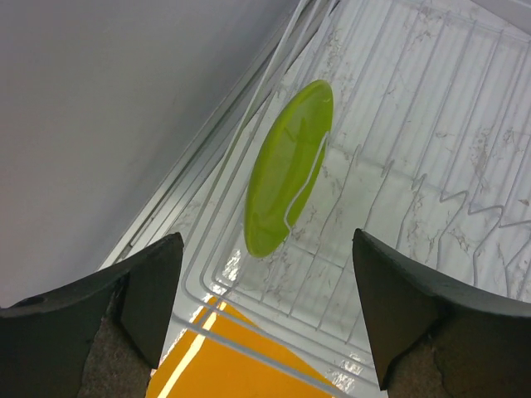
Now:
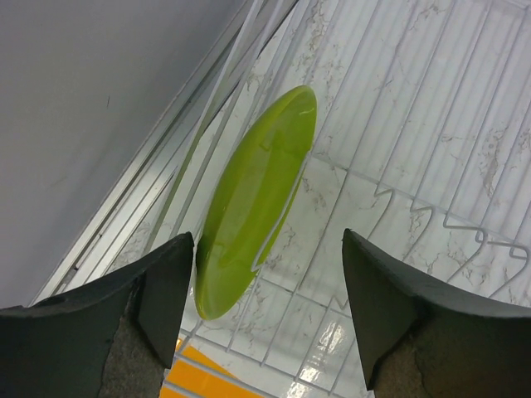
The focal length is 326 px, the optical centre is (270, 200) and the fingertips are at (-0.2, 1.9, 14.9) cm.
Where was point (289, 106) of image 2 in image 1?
[311, 94]
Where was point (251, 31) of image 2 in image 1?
[284, 48]
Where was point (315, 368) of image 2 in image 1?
[334, 325]
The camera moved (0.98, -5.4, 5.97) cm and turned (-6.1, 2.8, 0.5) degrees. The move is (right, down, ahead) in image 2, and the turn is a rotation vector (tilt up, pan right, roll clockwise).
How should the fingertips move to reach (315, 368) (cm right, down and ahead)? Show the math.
In image 1: (334, 325)
Lens distortion: small
With the camera's turn undone = (334, 325) rotated by (6.1, -2.8, -0.5) degrees = (317, 285)
Shift in y = 285 − 368 = -83 px
Pixels from centre = 285 − 200 = 85 px
Depth = (focal length × move down − pixels from centre × move ahead) / shift = (326 × (-5.4) − 85 × 5.97) / (-83) = (-1760.4 − 507.45) / (-83) = -2267.85 / (-83) = 27.3 cm
Right of the camera ≈ 3.8 cm
Down from the camera ≈ 14.3 cm
Offset = (right, down, depth) − fingertips = (3.8, 14.3, 27.3) − (-0.2, 1.9, 14.9) = (4.0, 12.4, 12.4) cm
Between the fingers? no
